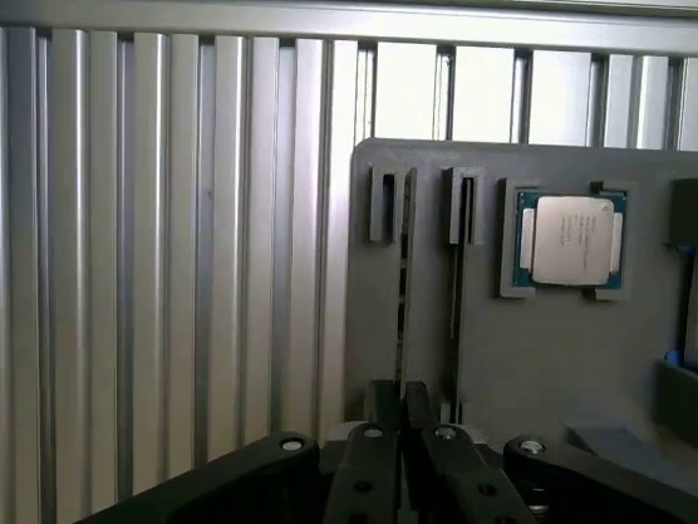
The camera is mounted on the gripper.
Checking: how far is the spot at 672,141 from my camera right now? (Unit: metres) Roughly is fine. 0.25 m
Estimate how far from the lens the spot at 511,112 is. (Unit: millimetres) 248 mm
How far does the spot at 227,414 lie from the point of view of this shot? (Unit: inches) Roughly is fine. 10 in
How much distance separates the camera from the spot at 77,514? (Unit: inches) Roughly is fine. 10 in
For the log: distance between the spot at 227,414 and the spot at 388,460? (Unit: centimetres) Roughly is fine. 18 cm
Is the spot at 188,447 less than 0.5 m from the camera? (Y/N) Y
